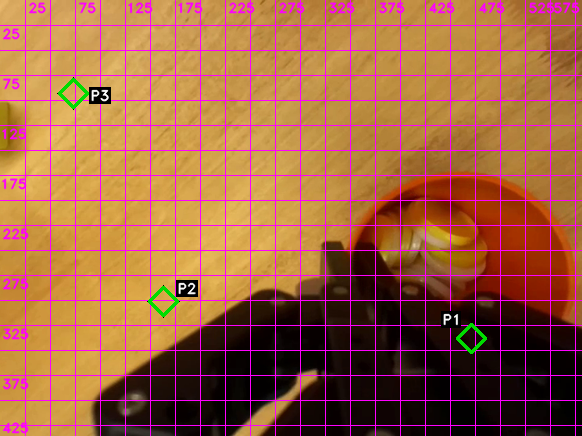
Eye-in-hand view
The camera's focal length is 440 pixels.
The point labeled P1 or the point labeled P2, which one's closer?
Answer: the point labeled P1
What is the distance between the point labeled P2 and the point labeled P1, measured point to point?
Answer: about 0.212m
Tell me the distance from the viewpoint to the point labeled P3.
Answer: about 0.269m
